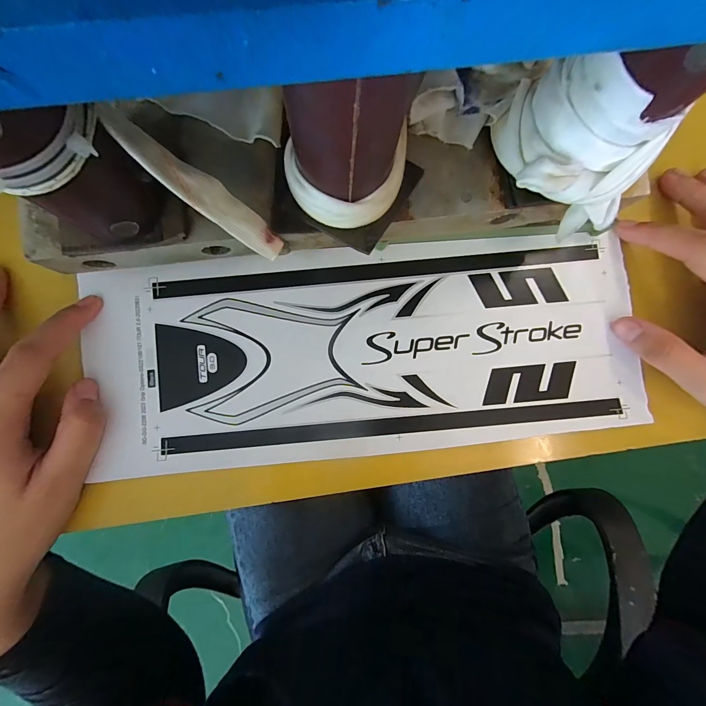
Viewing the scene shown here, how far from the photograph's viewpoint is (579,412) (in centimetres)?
20.0

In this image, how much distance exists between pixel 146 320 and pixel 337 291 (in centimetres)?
11.3

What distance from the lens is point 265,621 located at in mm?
409

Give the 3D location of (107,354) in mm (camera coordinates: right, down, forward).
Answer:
(-142, 1, 191)

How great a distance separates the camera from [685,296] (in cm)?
20.0

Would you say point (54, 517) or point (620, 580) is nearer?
point (54, 517)

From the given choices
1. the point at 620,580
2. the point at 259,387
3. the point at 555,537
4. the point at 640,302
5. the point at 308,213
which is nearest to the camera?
the point at 308,213

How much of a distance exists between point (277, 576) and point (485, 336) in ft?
1.295

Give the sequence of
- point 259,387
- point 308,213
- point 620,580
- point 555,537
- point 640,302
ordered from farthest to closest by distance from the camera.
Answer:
1. point 555,537
2. point 620,580
3. point 640,302
4. point 259,387
5. point 308,213

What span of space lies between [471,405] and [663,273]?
0.480 ft

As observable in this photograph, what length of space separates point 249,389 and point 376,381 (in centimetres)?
7.5

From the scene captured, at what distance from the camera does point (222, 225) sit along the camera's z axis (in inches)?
5.47

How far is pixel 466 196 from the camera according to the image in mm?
163

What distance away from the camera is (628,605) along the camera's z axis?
368 millimetres

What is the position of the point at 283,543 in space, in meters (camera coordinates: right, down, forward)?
(-0.086, 0.237, 0.412)

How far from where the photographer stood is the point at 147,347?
0.633 ft

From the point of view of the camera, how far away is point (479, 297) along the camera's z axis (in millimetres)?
202

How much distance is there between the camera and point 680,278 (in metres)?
0.200

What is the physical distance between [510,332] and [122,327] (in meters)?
0.230

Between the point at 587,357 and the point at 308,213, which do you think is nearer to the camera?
the point at 308,213

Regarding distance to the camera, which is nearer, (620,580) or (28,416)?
(28,416)

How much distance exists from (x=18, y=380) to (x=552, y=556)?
1.307 meters

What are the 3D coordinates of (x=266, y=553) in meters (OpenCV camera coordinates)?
(-0.109, 0.252, 0.415)
